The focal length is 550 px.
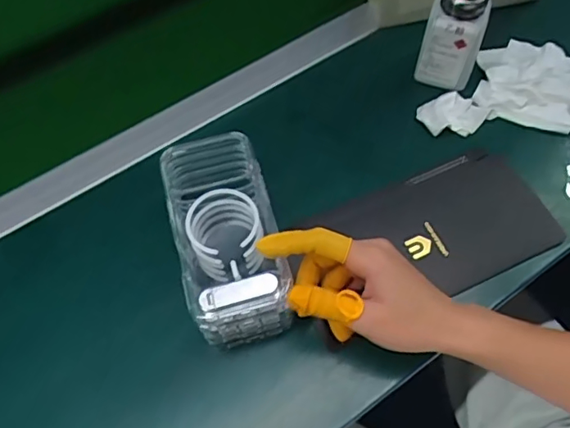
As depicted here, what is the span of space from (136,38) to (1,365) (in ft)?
2.91

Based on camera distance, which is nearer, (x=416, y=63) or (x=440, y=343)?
(x=440, y=343)

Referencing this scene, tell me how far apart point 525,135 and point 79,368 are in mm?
448

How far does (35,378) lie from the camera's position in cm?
44.9

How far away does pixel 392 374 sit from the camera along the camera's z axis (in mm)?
415

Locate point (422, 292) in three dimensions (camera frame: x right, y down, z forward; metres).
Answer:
(0.100, 0.057, 0.393)

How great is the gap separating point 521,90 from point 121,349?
0.44m

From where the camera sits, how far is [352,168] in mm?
534

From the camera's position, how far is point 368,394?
0.41m

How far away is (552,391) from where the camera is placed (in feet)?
1.33

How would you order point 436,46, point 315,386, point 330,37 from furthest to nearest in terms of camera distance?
point 330,37, point 436,46, point 315,386

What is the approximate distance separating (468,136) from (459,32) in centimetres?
9.8

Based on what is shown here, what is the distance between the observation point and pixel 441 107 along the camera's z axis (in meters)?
0.52

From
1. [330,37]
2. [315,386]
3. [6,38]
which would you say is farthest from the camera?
[6,38]

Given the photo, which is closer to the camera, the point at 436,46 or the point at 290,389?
the point at 290,389

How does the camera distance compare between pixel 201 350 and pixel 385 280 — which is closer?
pixel 385 280

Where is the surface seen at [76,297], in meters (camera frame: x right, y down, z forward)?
(-0.171, 0.068, 0.461)

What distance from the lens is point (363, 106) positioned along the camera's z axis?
1.751 ft

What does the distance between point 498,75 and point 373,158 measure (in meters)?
0.16

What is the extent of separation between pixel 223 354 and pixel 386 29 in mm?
374

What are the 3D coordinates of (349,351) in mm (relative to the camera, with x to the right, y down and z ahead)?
(50, 107, 424)

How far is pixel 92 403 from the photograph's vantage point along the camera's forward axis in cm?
44.4

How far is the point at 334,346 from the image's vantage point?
428mm
